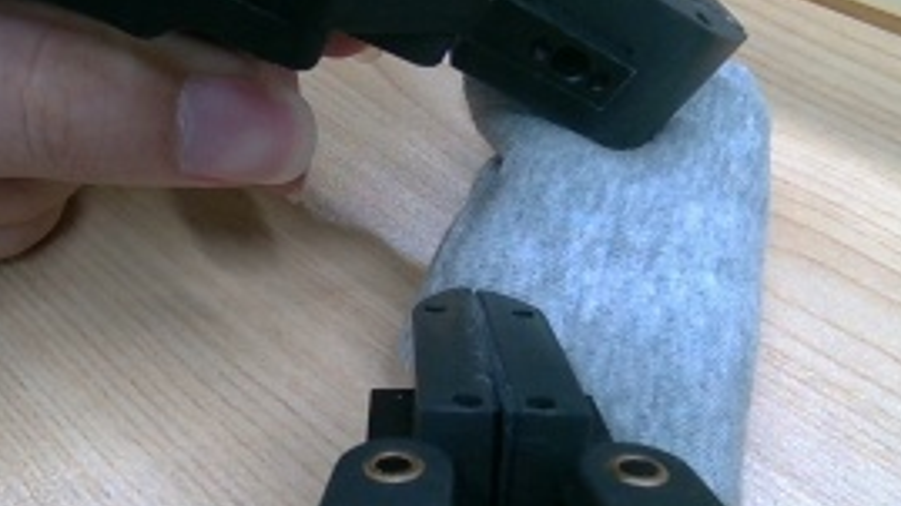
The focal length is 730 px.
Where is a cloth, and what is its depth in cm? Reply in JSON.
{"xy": [658, 279], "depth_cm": 10.3}
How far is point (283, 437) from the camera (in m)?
0.12
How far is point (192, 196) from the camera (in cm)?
15.1
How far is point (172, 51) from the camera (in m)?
0.09
